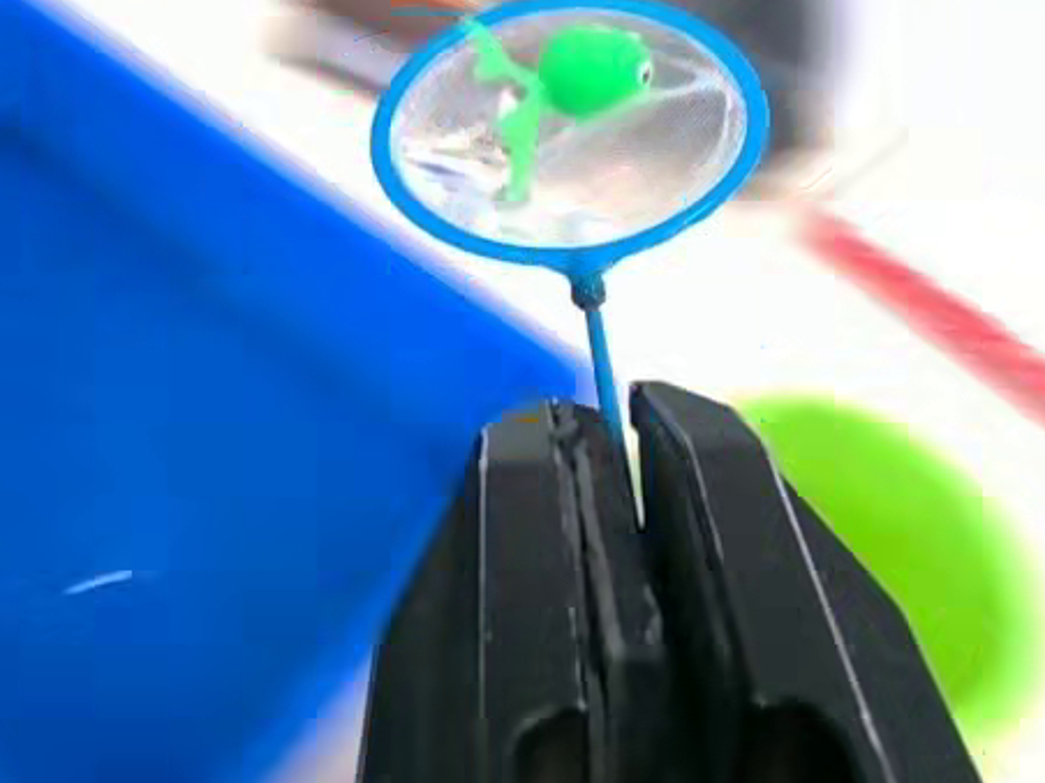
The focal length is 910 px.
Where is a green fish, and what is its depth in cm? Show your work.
Pixel: (576, 75)
Edge pixels: (514, 107), (651, 72)
Size in the image = √((651 − 514)² + (107 − 72)²) = 141 px
True size ≈ 2.8 cm
Distance from the camera = focal length × true size / size in the image = 910 × 2.8 / 141 = 18.1 cm
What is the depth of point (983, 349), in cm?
42.1
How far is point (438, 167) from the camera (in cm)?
17.3
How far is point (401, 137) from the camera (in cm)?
17.7
